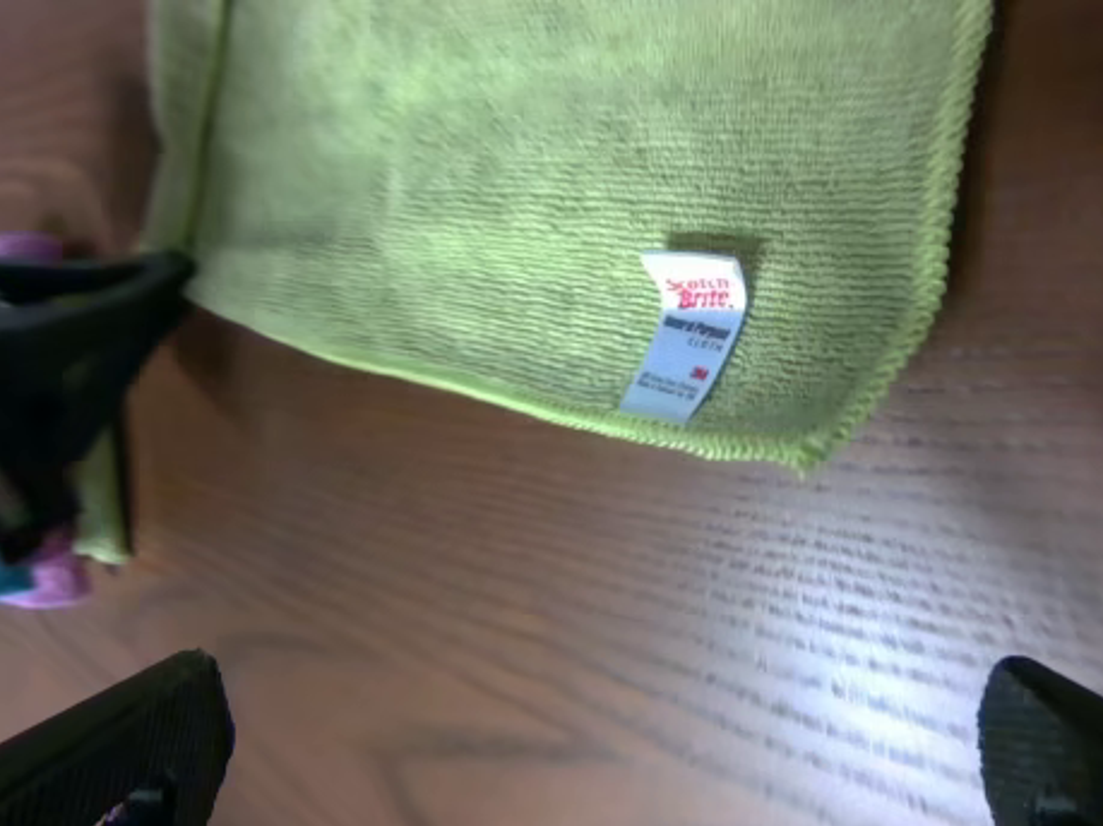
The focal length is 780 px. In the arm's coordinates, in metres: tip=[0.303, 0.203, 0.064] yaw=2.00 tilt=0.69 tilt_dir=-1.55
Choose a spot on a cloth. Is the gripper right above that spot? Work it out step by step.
Cloth: pixel (438, 154)
Going straight down, the gripper lands at: (828, 551)
Gap right in the image ≈ -0.110 m
Gap up in the image ≈ 0.086 m
Image right, in the arm's axes = (cos(yaw), sin(yaw)) = (cos(2.00), sin(2.00)) = (-0.416, 0.909)
Image up, in the arm's axes = (-sin(yaw), cos(yaw)) = (-0.909, -0.416)
Move = gap right × image right + gap up × image up = -0.110 × (-0.416, 0.909) + 0.086 × (-0.909, -0.416) = (-0.032, -0.136) m
Target = tip + move = (0.303, 0.203) + (-0.032, -0.136) = (0.271, 0.067) m
Distance to move = √((-0.032)² + (-0.136)²) = 0.140 m
Lined up (within 0.02 m)? 0.140 ≥ 0.02, so no
